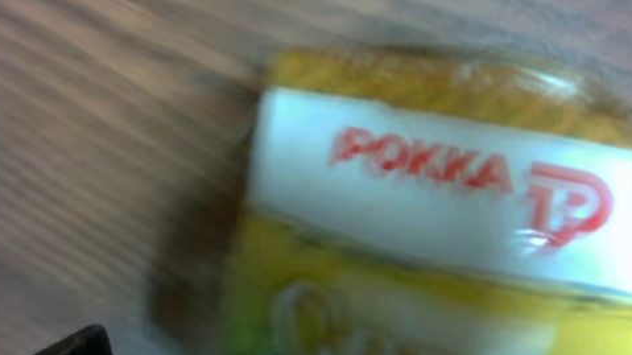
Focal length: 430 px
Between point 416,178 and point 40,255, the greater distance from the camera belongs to point 40,255.
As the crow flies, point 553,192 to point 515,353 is 24mm.
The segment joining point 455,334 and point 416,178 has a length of 24mm.
